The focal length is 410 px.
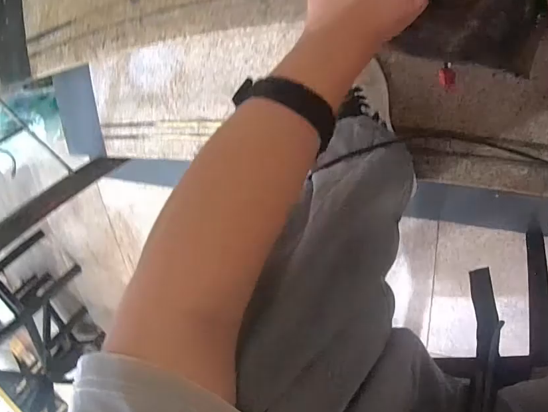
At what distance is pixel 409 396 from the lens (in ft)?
0.866

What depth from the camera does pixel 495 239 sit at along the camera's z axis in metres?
0.812

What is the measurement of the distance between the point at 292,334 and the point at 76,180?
981 millimetres

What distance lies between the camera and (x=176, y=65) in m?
0.768

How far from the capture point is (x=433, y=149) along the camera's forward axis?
1.915 feet

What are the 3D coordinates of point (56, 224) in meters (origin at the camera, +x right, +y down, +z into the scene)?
(-1.115, 0.073, 1.858)

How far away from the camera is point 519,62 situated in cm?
30.4

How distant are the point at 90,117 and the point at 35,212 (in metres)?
0.301

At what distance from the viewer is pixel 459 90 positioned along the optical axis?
1.753 feet

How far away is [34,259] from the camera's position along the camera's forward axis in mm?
2200

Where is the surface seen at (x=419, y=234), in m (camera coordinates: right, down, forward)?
(0.335, 0.065, 0.899)

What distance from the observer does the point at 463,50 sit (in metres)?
0.326

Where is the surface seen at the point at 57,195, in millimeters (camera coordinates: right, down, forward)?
(-610, -38, 1023)

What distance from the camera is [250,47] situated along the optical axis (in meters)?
0.682
